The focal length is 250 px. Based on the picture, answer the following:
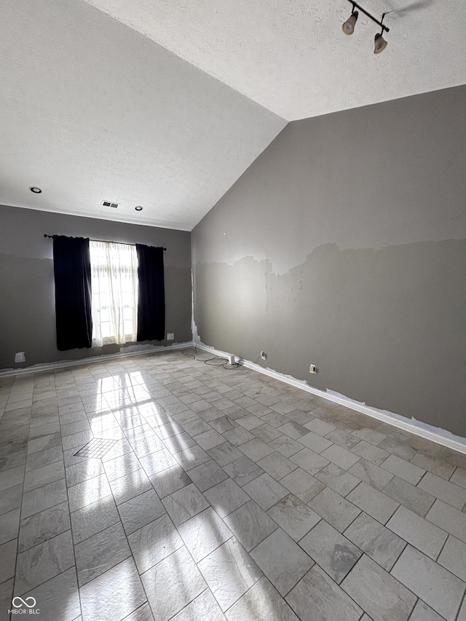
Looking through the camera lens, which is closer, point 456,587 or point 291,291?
point 456,587

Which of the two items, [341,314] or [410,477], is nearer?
[410,477]

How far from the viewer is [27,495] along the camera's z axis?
1.59 meters

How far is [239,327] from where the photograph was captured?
162 inches

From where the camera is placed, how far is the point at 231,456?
1.91 meters

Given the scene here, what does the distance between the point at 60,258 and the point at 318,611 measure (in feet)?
15.5

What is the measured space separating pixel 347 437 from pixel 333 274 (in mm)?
1586

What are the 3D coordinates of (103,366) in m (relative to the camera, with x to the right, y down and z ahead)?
(-2.16, 0.94, 4.17)

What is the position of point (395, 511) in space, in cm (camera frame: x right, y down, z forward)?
(94, 117, 145)

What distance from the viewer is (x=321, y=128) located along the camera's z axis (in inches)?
107

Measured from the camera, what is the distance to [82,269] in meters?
4.11

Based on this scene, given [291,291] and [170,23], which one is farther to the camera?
[291,291]

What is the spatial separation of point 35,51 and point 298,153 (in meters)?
2.54

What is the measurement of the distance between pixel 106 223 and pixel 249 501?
4587mm

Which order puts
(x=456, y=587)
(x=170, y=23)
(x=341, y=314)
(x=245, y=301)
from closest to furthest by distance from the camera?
(x=456, y=587) < (x=170, y=23) < (x=341, y=314) < (x=245, y=301)

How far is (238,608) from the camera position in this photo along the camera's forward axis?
1.00 m

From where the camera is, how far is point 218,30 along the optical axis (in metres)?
1.82

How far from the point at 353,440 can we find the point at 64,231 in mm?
4834

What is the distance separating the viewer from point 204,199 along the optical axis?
430cm

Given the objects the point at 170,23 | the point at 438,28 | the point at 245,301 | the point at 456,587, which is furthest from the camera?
the point at 245,301

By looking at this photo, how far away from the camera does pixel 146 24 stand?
6.07 feet

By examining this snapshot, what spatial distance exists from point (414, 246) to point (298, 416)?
1871mm

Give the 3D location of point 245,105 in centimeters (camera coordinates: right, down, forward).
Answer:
(13, -220, 268)
